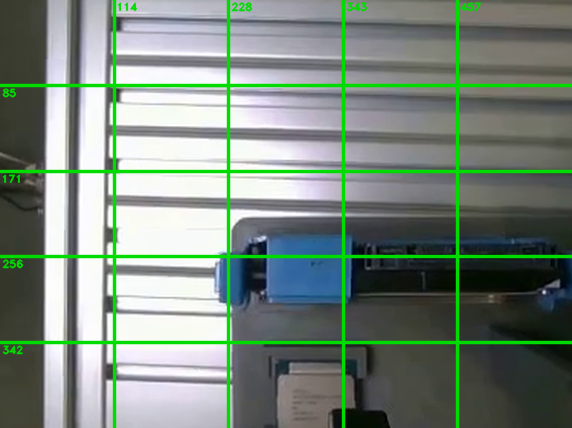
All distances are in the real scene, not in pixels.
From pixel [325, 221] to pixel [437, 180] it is 67mm.
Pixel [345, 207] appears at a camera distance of 342mm.
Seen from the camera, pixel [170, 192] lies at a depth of 348mm.
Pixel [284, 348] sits 326mm from the camera.
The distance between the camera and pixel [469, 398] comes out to 327mm.
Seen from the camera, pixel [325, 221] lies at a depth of 341mm.
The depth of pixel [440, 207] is 339mm.
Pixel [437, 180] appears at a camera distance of 340mm.
